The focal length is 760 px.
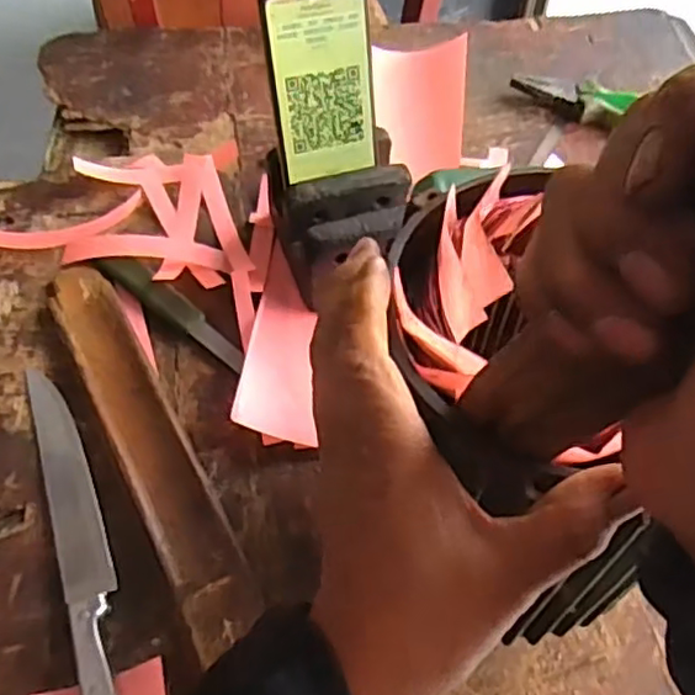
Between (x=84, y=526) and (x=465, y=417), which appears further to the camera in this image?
(x=84, y=526)

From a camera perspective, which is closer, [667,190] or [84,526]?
[667,190]

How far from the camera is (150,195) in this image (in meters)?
0.659

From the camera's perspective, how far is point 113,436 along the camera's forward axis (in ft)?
1.702

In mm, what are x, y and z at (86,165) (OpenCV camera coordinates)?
(-227, -158, 665)

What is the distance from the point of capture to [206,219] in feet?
2.160

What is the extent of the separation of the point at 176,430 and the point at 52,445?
86mm

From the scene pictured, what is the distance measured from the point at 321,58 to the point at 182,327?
8.82 inches

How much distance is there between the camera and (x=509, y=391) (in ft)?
0.845

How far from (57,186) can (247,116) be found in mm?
192

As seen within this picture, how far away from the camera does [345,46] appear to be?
55.2 centimetres

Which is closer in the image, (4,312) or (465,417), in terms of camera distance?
(465,417)

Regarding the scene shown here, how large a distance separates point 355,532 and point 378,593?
0.023 metres

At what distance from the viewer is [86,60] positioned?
29.91 inches

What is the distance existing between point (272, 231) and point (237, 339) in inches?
4.77

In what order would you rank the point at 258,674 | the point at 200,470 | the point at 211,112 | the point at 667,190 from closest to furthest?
the point at 667,190
the point at 258,674
the point at 200,470
the point at 211,112

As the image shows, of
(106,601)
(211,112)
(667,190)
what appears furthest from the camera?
(211,112)

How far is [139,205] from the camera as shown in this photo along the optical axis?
2.149 feet

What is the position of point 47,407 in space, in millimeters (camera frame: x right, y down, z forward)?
(-216, 43, 546)

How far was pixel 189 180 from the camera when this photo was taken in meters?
0.670

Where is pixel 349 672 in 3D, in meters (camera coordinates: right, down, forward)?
(0.001, 0.116, 0.268)

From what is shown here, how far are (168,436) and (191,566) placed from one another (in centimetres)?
9.6

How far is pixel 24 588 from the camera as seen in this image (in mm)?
472
